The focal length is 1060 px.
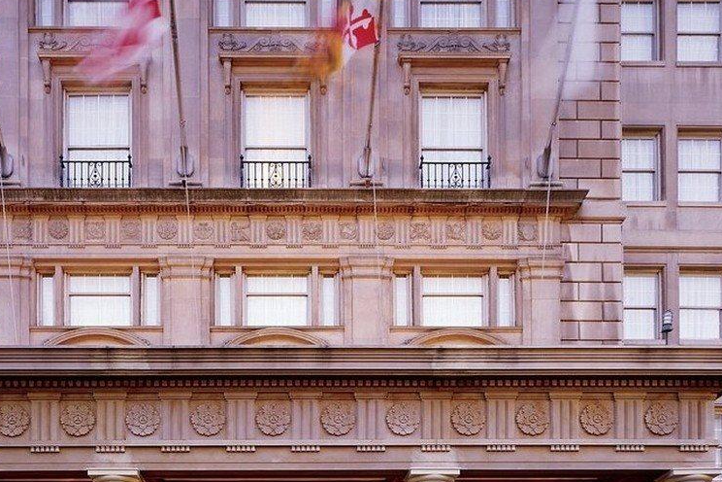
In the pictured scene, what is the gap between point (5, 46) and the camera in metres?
24.3

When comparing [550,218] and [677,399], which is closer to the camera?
[677,399]

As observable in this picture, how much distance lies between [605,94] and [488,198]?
407cm

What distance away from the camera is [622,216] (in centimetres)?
2540

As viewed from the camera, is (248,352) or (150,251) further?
(150,251)

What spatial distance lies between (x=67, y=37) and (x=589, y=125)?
12.5 meters

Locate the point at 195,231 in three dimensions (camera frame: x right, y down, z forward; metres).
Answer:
(-3.83, -0.22, 24.23)

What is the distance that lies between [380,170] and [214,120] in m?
4.08

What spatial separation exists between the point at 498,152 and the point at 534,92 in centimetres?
160

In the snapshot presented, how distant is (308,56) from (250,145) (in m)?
2.49

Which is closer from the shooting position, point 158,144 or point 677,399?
point 677,399

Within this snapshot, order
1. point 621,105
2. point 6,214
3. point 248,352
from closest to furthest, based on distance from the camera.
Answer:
point 248,352 → point 6,214 → point 621,105

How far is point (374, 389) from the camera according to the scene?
16.0 metres

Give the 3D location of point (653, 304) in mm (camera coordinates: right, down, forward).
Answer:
(7425, 1630, 27721)

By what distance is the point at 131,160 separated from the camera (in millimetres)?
24597

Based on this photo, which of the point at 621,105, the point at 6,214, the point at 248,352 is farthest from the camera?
the point at 621,105

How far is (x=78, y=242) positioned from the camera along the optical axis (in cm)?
2391

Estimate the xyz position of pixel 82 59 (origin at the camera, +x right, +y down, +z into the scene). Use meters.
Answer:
(-6.52, -4.26, 24.45)

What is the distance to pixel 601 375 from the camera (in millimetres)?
16056

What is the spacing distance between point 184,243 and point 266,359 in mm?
9085

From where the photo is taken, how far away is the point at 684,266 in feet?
90.6

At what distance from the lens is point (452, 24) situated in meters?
26.1

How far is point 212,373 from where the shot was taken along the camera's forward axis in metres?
15.5
